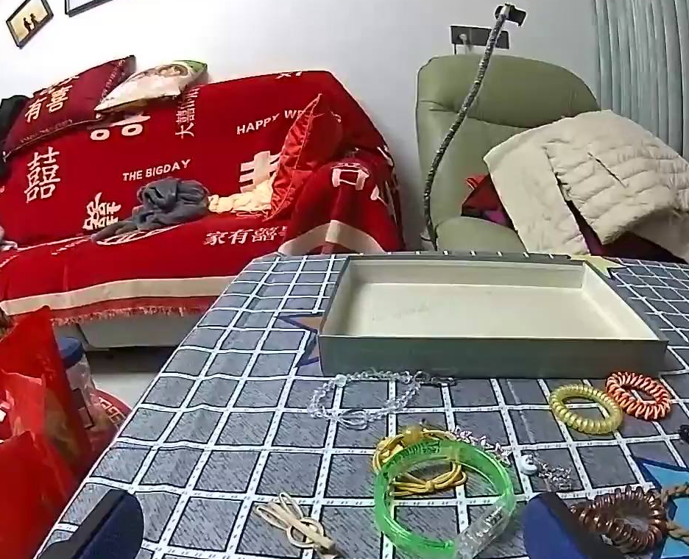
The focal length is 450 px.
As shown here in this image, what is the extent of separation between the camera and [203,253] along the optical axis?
1.23 m

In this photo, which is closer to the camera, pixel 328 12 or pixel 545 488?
pixel 545 488

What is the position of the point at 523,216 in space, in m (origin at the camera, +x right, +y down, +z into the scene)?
(0.380, -0.145, 0.916)

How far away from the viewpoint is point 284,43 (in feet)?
6.11

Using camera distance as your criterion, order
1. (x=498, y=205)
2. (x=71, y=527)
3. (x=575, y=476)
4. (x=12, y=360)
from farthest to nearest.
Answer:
1. (x=498, y=205)
2. (x=12, y=360)
3. (x=575, y=476)
4. (x=71, y=527)

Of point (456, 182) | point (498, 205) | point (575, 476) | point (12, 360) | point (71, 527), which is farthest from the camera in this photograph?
point (456, 182)

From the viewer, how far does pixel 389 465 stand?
9.25 inches

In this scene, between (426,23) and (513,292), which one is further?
(426,23)

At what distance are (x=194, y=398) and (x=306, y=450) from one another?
0.376 feet

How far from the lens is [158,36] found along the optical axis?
187.3 centimetres

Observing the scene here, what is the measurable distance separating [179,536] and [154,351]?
4.957 feet

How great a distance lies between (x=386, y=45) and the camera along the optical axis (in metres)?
1.83

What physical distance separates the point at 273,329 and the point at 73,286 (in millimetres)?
1150

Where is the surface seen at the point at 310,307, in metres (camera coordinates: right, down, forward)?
(-0.037, 0.030, 0.489)

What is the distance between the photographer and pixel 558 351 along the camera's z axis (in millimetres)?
321

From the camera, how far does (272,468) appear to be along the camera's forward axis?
256 mm

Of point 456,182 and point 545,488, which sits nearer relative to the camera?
point 545,488

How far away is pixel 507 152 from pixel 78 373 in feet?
3.36

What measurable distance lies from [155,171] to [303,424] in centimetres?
172.6

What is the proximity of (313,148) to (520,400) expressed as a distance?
3.759 ft

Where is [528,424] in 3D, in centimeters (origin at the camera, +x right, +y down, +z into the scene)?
(12.7, 9.4, 28.0)

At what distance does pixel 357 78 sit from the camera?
1.89 meters

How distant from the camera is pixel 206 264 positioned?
1222mm
